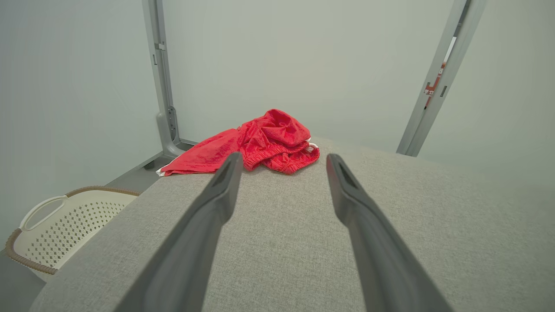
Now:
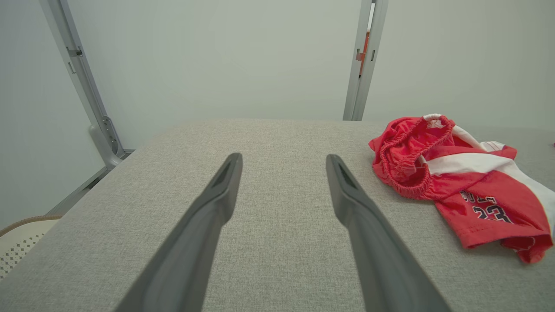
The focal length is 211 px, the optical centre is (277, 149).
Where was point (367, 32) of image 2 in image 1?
[443, 64]
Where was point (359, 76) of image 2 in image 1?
[424, 109]
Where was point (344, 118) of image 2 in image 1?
[399, 148]
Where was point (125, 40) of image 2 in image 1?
[204, 42]
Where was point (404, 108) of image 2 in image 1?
[468, 150]
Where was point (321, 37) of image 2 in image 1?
[392, 64]
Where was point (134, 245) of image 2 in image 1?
hidden
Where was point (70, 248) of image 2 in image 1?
[150, 231]
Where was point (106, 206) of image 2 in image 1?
[181, 196]
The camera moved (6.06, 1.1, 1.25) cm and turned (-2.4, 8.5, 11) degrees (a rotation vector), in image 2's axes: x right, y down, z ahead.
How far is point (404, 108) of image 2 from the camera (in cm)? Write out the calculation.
Same point in image 1: (468, 150)
Lens distortion: too large to triangulate
Depth by eye ≈ 78.2 cm
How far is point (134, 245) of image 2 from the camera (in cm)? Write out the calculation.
Same point in image 1: hidden, so can't triangulate
Depth by eye ≈ 22.6 cm
